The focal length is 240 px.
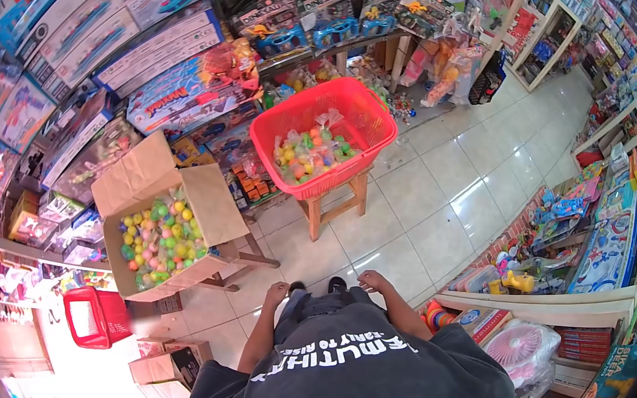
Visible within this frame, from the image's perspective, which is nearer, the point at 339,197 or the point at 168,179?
the point at 168,179

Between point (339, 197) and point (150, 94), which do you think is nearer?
point (150, 94)

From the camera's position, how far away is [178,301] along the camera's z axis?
1312 mm

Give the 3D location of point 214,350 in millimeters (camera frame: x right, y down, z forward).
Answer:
(-681, 1007, 1257)

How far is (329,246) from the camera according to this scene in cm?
145.2

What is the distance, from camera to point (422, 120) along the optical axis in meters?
1.64

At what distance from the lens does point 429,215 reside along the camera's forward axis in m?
1.48

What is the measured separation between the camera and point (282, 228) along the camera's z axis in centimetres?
147.1

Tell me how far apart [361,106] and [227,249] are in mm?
656

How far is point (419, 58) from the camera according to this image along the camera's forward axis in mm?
1156

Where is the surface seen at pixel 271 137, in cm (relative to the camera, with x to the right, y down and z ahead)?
(-15.8, -20.7, 78.2)

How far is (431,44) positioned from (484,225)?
50.32 inches

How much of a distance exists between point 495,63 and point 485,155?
2.534ft

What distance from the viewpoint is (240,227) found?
642mm

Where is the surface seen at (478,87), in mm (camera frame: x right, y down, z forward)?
(1195, -816, 1359)

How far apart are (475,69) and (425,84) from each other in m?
0.69

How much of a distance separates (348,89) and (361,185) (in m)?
0.44

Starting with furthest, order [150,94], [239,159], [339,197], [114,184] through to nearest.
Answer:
1. [339,197]
2. [239,159]
3. [114,184]
4. [150,94]

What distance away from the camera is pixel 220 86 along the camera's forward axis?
1.956 ft

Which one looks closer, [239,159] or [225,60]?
[225,60]

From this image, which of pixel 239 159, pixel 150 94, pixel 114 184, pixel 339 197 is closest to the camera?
pixel 150 94

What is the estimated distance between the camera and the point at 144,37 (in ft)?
1.33

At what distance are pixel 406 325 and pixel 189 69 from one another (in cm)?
83.1
